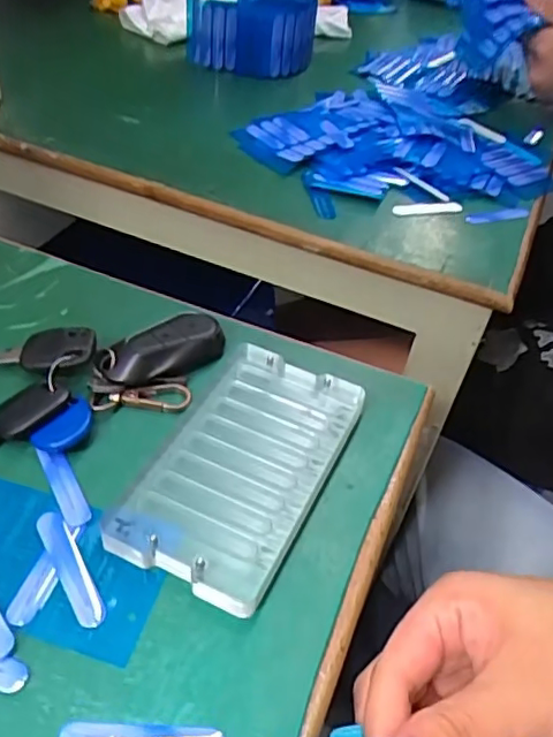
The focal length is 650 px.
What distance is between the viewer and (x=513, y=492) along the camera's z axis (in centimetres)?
58.2

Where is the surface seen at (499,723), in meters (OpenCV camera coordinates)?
(0.071, 0.113, 0.202)

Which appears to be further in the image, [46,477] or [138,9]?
[138,9]

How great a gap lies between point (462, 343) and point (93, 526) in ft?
0.901

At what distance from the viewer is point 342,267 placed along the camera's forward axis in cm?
42.5

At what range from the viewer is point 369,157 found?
49.0 cm

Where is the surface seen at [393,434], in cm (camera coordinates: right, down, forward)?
(5.4, 3.1, 30.1)

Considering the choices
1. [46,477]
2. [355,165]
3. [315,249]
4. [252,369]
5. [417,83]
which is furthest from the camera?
[417,83]

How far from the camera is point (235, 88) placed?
0.657 m

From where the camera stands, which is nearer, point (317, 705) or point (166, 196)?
point (317, 705)

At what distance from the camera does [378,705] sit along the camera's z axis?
0.713 feet

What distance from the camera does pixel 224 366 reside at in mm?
310

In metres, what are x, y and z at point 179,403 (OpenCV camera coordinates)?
(-0.046, 0.017, 0.303)

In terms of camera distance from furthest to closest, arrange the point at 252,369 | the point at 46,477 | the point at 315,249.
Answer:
the point at 315,249
the point at 252,369
the point at 46,477

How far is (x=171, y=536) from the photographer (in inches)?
9.47

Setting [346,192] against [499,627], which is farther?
[346,192]

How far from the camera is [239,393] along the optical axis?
0.978 ft

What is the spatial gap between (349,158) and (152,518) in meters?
0.337

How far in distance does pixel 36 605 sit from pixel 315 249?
27.9 cm

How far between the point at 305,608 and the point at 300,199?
1.011 ft

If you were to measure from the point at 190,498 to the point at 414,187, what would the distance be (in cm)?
32.0

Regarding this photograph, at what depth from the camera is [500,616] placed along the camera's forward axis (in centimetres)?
22.4

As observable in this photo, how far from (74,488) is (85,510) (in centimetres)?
1.3
